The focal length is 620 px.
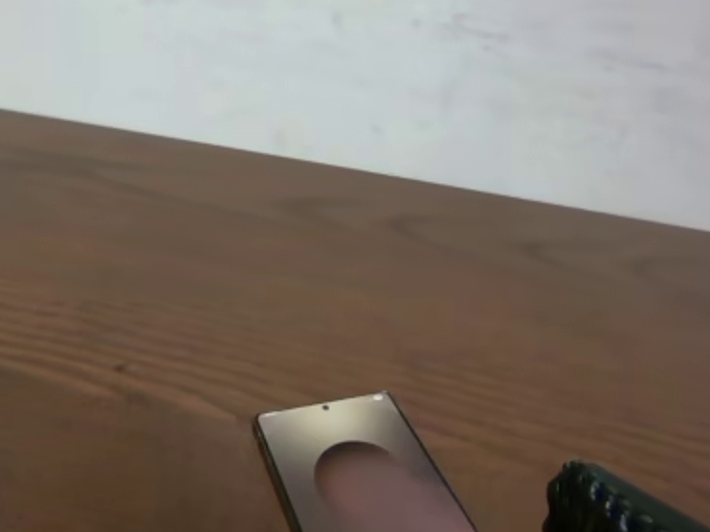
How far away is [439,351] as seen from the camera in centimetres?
39.8

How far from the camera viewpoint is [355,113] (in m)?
0.58

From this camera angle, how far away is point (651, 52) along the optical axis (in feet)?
1.85

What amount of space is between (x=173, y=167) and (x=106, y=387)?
28.0 centimetres

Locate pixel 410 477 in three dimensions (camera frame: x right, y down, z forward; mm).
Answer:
(25, 98, 293)

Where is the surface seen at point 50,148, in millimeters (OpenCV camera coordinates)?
(-273, -106, 528)

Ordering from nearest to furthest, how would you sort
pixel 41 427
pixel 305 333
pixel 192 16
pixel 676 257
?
1. pixel 41 427
2. pixel 305 333
3. pixel 192 16
4. pixel 676 257

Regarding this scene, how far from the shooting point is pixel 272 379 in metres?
0.34

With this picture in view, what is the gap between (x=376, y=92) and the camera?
0.58 meters

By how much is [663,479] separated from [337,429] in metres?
0.17

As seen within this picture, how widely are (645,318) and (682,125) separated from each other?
0.701 ft

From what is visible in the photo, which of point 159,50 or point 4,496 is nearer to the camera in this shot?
point 4,496

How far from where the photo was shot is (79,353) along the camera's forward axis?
32.5 centimetres

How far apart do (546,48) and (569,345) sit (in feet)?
0.89

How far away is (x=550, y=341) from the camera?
0.43 m

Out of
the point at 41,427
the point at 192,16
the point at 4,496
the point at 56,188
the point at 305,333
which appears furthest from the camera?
the point at 192,16

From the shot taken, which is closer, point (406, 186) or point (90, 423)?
point (90, 423)

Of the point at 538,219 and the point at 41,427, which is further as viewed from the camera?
the point at 538,219

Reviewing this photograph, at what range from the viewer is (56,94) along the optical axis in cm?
56.9

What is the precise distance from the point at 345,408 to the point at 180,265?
167mm

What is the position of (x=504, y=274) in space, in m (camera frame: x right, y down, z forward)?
(0.113, 0.007, 0.499)

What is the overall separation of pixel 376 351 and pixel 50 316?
19.6 centimetres

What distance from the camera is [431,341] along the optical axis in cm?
40.4
